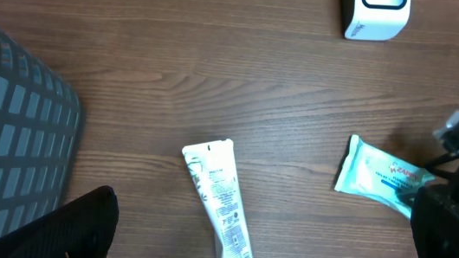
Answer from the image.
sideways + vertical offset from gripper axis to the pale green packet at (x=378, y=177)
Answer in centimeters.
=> 18 cm right / 21 cm down
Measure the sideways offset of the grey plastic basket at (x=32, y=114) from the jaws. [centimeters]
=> 22 cm left
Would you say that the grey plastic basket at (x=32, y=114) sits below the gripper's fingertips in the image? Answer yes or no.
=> no
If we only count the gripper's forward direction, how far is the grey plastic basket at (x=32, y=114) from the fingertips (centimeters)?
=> about 16 cm
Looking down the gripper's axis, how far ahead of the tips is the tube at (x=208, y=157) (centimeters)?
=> about 24 cm
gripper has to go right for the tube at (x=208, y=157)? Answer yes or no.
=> no
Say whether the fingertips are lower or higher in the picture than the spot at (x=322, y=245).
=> higher
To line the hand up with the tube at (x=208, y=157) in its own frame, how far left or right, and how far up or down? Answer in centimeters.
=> 7 cm left / 16 cm down
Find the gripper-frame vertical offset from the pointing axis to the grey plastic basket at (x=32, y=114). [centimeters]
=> 6 cm down
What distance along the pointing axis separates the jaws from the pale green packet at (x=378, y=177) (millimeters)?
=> about 255 mm
